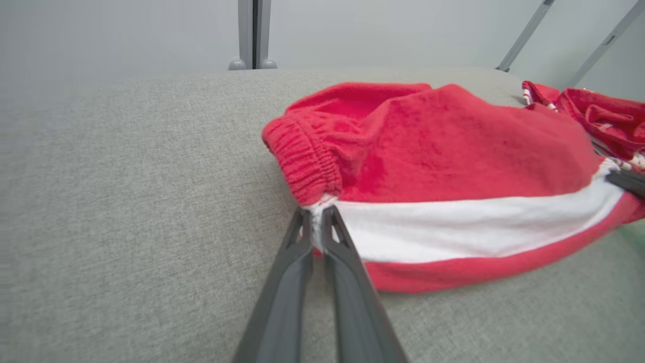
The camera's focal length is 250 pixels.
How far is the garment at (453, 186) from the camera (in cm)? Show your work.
Real size ~ 11.1 cm
Edge pixels: (453, 84), (453, 287)
Size in pixels = 287 - 84 = 203 px
Distance from the camera = focal length * real size / size in pixels = 250 * 11.1 / 203 = 13.7 cm
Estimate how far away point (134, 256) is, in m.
0.114
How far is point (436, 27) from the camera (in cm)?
73.7
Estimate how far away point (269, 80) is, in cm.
26.4
